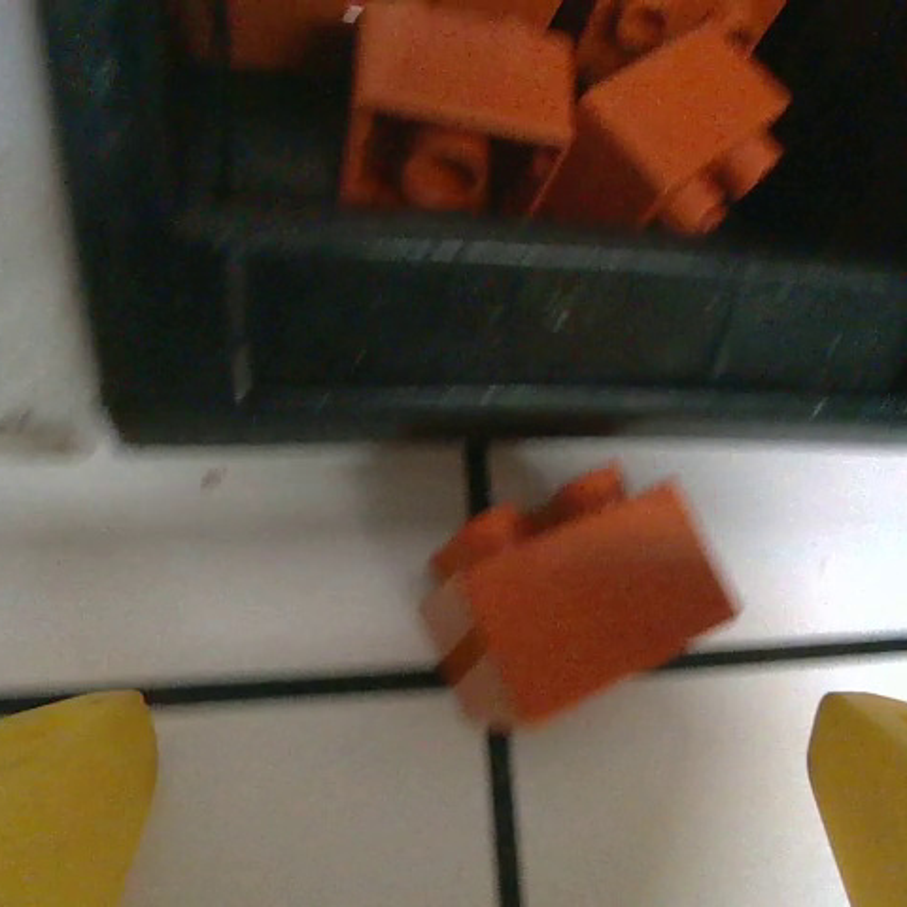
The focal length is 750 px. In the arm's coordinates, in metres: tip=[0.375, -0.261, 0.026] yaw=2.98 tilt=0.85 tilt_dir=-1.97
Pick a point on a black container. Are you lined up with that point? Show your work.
Black container: pixel (873, 291)
Going straight down, the gripper lands at: (480, 730)
Gap right in the picture ≈ 0.045 m
Gap up in the picture ≈ 0.054 m
Picture right, in the arm's axes = (cos(yaw), sin(yaw)) = (cos(2.98), sin(2.98)) = (-0.987, 0.161)
Picture up, in the arm's axes = (-sin(yaw), cos(yaw)) = (-0.161, -0.987)
Move = gap right × picture right + gap up × picture up = 0.045 × (-0.987, 0.161) + 0.054 × (-0.161, -0.987) = (-0.053, -0.046) m
New position = tip + move = (0.375, -0.261) + (-0.053, -0.046) = (0.322, -0.307) m
Distance to move = √((-0.053)² + (-0.046)²) = 0.070 m
Lined up (within 0.02 m)? 0.070 ≥ 0.02, so no
